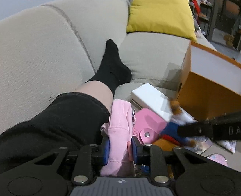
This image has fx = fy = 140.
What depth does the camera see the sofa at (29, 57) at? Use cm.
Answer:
22.3 centimeters
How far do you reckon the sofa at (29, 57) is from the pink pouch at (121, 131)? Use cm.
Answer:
23.3 centimeters
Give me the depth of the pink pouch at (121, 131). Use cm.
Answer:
14.4 centimeters
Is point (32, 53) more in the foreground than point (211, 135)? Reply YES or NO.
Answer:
NO
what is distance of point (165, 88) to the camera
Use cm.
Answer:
41.0 centimeters
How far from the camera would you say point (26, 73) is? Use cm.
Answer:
21.6 centimeters
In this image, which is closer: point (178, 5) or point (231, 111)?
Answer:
Point (231, 111)
